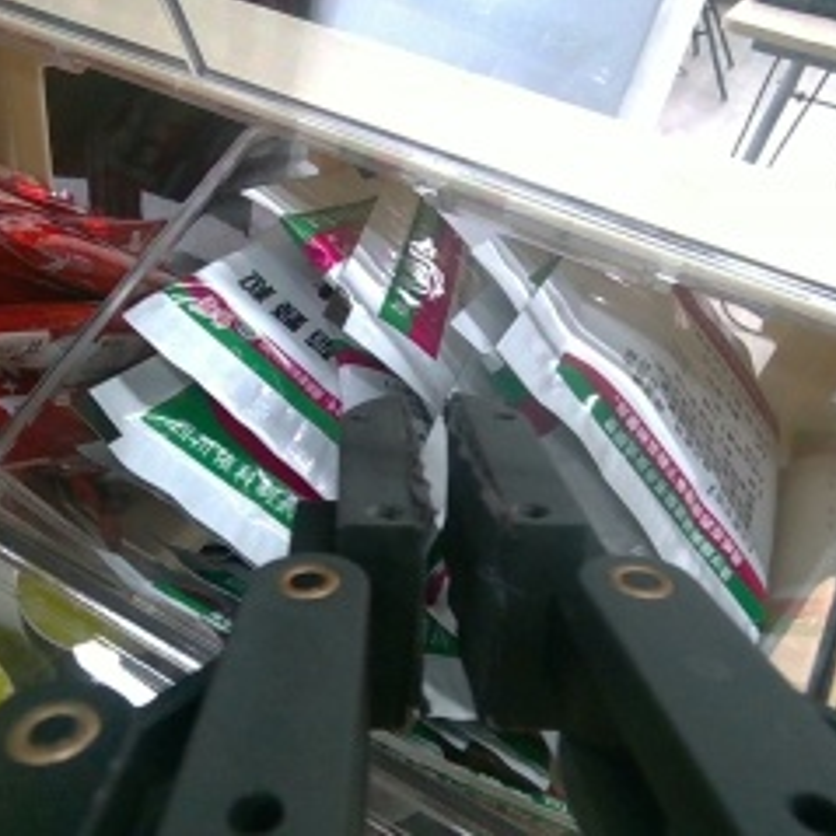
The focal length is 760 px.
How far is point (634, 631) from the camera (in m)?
0.060
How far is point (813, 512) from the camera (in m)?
0.137
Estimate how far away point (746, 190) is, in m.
0.150
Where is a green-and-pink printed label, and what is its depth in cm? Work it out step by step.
Pixel: (592, 390)
Opposite edges: (568, 354), (764, 610)
Size in the image = √((764 - 568)² + (610 - 354)²) = 322 px
Real size ≈ 5.4 cm
Distance = focal length · real size / size in the image = 760 · 5.4 / 322 = 12.7 cm
